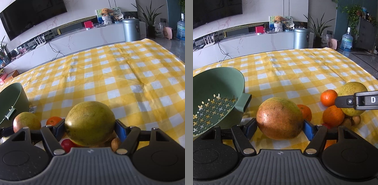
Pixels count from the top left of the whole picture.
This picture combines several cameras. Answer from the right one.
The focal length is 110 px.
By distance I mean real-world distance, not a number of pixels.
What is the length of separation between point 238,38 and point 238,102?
1.589 m

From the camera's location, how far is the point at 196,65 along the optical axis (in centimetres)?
126.3

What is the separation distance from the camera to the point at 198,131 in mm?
171

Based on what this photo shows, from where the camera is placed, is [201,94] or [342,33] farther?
[342,33]

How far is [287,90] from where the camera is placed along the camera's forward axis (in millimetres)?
287

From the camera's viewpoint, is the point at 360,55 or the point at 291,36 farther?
the point at 360,55

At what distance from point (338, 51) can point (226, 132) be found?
2355mm

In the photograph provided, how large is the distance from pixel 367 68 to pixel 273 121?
6.853ft

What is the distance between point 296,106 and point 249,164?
0.101m

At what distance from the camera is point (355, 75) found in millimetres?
373

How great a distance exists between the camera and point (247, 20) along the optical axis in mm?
1387

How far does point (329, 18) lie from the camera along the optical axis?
5.799 ft

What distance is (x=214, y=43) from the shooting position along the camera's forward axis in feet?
4.152

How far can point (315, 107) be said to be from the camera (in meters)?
0.245

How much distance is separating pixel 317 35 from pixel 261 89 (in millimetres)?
2005

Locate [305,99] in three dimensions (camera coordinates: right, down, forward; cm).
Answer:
(5.1, 1.8, 26.3)

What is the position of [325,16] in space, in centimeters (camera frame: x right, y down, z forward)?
(86.2, -161.8, 172.4)

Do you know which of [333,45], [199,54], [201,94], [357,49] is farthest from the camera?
[357,49]

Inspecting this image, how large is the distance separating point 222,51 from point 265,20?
0.879m

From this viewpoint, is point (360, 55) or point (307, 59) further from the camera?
point (360, 55)

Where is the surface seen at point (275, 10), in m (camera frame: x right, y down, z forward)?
(-0.150, -1.419, 1.427)

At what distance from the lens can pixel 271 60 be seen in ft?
1.407

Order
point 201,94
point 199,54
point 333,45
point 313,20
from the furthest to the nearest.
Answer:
1. point 333,45
2. point 313,20
3. point 199,54
4. point 201,94
